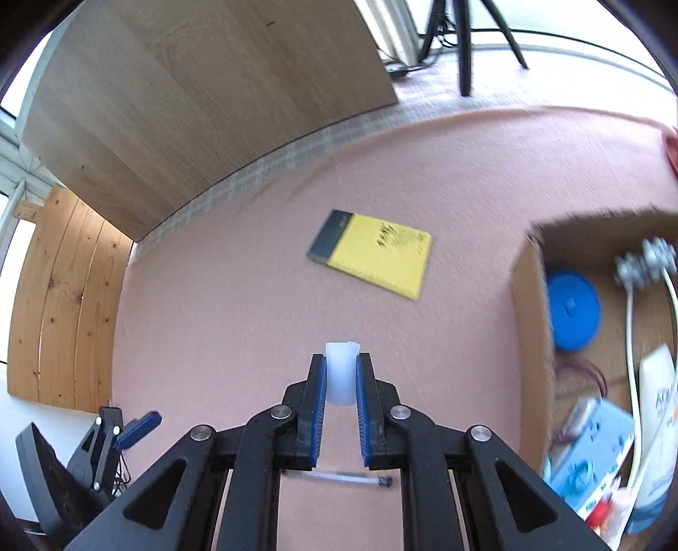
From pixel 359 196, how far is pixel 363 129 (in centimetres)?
9.7

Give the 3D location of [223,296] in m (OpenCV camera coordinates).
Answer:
(-0.117, 0.003, 0.246)

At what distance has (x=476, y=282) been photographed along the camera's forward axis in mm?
155

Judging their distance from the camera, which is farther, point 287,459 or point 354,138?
point 354,138

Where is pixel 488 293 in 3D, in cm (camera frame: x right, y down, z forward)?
(9.7, 0.0, 15.0)

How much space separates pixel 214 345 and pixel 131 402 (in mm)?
239

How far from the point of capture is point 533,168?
15.4cm

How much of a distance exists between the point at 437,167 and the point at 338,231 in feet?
0.332

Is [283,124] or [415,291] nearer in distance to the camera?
[415,291]

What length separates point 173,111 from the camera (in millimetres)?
216

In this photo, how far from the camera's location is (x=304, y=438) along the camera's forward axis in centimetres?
6.9

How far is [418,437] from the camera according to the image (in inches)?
2.62

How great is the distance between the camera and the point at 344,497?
14.5 centimetres

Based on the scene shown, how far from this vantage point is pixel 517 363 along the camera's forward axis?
131mm

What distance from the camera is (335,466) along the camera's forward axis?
156mm

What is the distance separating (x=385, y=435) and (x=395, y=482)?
107mm

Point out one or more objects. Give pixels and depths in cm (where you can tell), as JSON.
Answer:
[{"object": "blue round lid", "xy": [571, 309]}, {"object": "yellow notepad", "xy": [375, 254], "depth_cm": 18.9}, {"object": "small white eraser", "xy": [341, 373], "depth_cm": 10.9}, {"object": "open cardboard box", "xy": [529, 305], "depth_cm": 10.5}]

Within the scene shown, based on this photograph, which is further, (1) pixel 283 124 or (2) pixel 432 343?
(1) pixel 283 124
